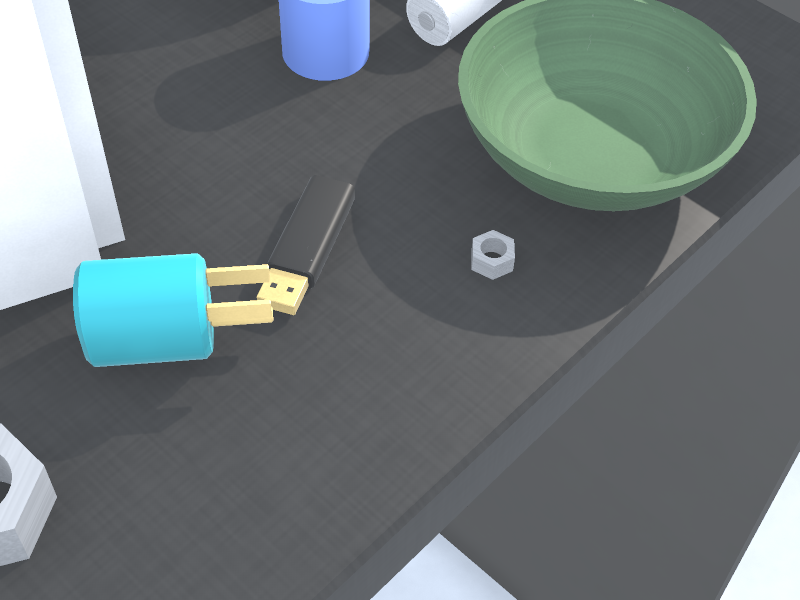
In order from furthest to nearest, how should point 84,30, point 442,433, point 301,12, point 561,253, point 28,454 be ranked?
point 84,30 → point 301,12 → point 561,253 → point 442,433 → point 28,454

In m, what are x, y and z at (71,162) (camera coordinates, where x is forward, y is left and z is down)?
(0.332, 0.089, -0.037)

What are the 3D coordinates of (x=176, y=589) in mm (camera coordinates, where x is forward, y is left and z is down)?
(312, 57, 74)

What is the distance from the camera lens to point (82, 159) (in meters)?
0.35

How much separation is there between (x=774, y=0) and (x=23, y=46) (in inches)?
17.36

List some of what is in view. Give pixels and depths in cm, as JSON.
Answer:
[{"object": "plug", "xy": [158, 307], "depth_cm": 33.2}, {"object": "bowl", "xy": [606, 100], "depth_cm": 42.2}]

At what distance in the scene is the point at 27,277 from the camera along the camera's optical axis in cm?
35.7

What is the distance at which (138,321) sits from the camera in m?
0.33

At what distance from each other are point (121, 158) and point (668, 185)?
178 mm

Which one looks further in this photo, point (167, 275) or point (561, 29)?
point (561, 29)

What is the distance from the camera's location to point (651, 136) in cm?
41.2

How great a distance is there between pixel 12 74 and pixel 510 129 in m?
0.17

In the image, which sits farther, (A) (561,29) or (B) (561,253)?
(A) (561,29)

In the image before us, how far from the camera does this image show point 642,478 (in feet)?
3.22

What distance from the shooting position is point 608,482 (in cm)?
102.5

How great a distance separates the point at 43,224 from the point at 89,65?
0.359 ft

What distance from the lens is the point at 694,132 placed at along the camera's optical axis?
1.329 ft

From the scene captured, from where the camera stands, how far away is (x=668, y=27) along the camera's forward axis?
414 millimetres
